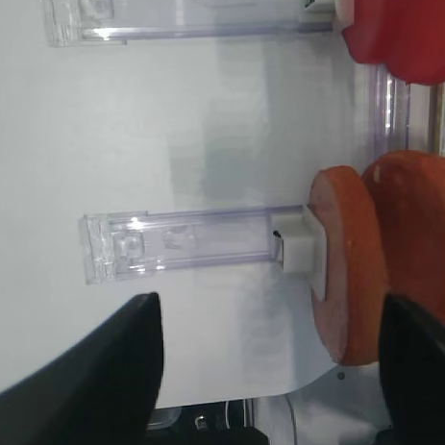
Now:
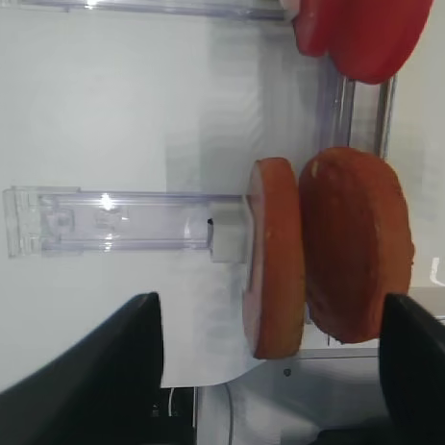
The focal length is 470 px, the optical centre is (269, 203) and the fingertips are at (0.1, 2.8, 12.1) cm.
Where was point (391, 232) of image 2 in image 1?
out of view
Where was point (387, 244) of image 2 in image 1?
out of view
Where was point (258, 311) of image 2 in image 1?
[343, 319]
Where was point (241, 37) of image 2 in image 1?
[292, 52]
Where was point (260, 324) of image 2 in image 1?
[348, 331]
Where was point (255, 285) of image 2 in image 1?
[334, 294]
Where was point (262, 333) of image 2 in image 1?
[351, 340]
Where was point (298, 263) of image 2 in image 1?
[381, 269]
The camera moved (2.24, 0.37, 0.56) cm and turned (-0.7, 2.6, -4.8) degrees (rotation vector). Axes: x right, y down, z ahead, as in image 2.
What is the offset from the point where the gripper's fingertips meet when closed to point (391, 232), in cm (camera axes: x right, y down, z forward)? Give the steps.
Match in image 1: out of view, so can't triangulate
Depth by eye ≈ 19.0 cm
Right of the camera = (x - centre x) · depth / focal length = (391 - 269) · 19.0 / 470 = 4.9 cm
Down from the camera = (y - centre y) · depth / focal length = (232 - 203) · 19.0 / 470 = 1.2 cm
Offset = (right, down, depth) - fingertips = (4.9, 1.2, 19.0) - (0.1, 2.8, 12.1) = (4.8, -1.6, 6.9) cm
Between the fingers? no
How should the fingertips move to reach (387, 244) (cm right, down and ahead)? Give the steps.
Match in image 1: out of view, so can't triangulate
Depth by eye ≈ 18.9 cm
Right of the camera = (x - centre x) · depth / focal length = (387 - 269) · 18.9 / 470 = 4.7 cm
Down from the camera = (y - centre y) · depth / focal length = (244 - 203) · 18.9 / 470 = 1.6 cm
Offset = (right, down, depth) - fingertips = (4.7, 1.6, 18.9) - (0.1, 2.8, 12.1) = (4.6, -1.2, 6.8) cm
Between the fingers? no
